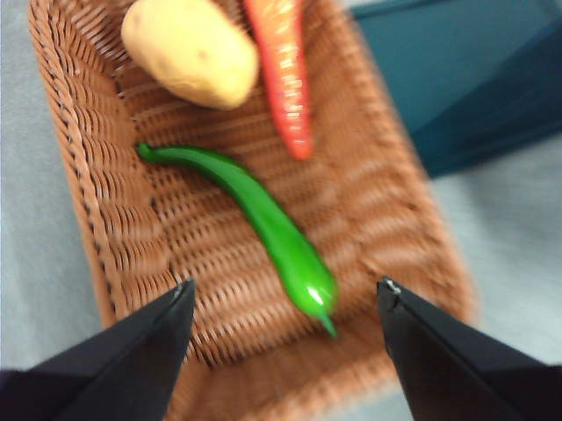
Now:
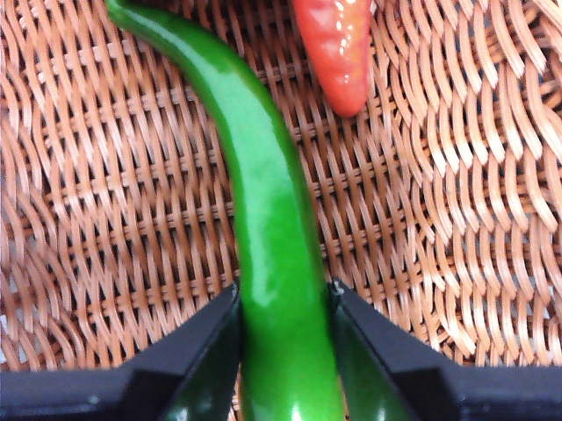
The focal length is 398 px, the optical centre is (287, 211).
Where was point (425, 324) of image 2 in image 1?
[356, 263]
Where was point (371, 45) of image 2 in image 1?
[309, 127]
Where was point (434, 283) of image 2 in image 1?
[357, 241]
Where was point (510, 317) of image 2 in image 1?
[393, 244]
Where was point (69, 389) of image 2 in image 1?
on the gripper
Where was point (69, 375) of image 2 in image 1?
on the gripper
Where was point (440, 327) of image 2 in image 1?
[365, 265]
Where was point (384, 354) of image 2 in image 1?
on the gripper
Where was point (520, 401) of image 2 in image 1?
on the gripper
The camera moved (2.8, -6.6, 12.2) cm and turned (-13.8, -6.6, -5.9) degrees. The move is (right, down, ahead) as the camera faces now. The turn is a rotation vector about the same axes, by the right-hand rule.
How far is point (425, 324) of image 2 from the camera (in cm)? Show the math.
In image 1: (356, 263)
Lens distortion: small
With the camera's turn undone = (356, 263) rotated by (13.8, 6.6, 5.9) degrees = (403, 176)
Parallax in y = 176 − 324 = -148 px
Pixels from centre = 176 − 211 = -35 px
Depth = (focal length × move down − pixels from centre × move ahead) ÷ parallax = (398 × (-6.6) − (-35) × 12.2) ÷ (-148) = (-2626.8 − (-427)) ÷ (-148) = -2199.8 ÷ (-148) = 14.9 cm
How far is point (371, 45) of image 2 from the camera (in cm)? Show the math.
In image 1: (309, 127)
Lens distortion: small
With the camera's turn undone = (309, 127) rotated by (13.8, 6.6, 5.9) degrees = (374, 23)
Parallax in y = 23 − 45 = -22 px
Pixels from centre = 23 − 211 = -188 px
Depth = (focal length × move down − pixels from centre × move ahead) ÷ parallax = (398 × (-6.6) − (-188) × 12.2) ÷ (-22) = (-2626.8 − (-2293.6)) ÷ (-22) = -333.2 ÷ (-22) = 15.1 cm
